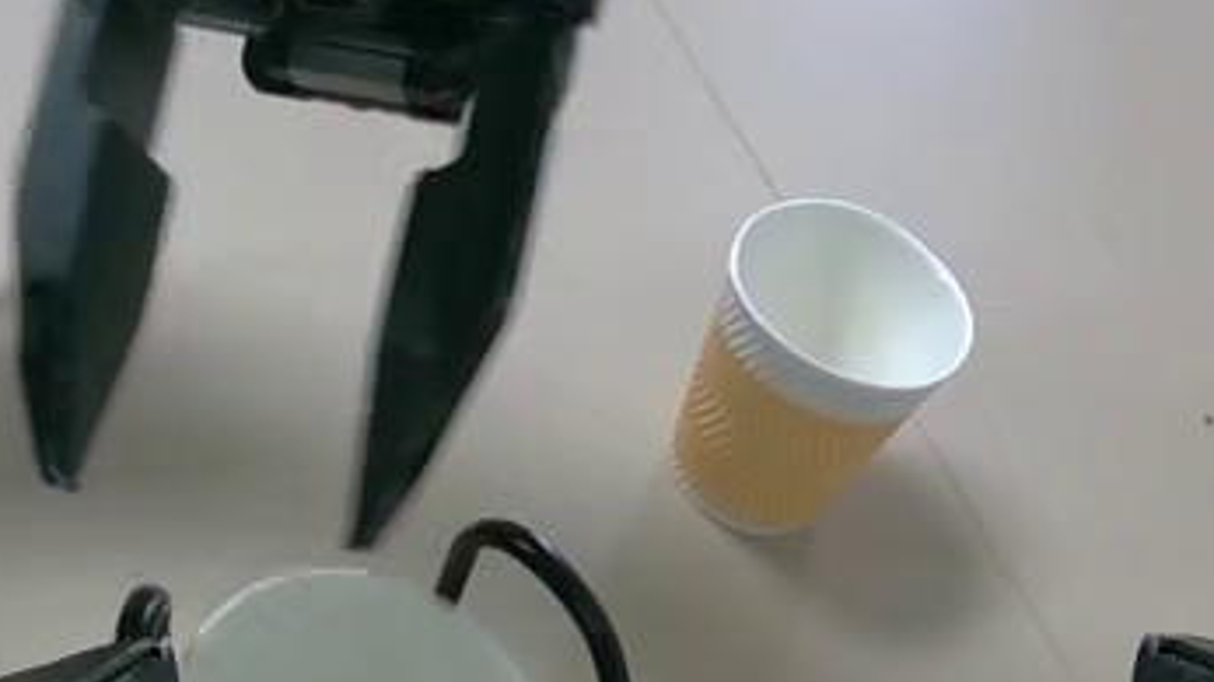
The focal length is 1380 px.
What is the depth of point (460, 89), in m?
0.217
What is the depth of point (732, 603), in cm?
42.0
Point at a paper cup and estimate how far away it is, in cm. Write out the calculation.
Position in the image: (841, 327)
Opposite edges: (682, 479), (908, 235)
Size in the image = √((908 - 682)² + (479 - 235)²) = 333 px
Physical size ≈ 9.9 cm
Depth = focal length × physical size / size in the image = 1380 × 9.9 / 333 = 41.0 cm
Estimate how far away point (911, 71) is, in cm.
61.3
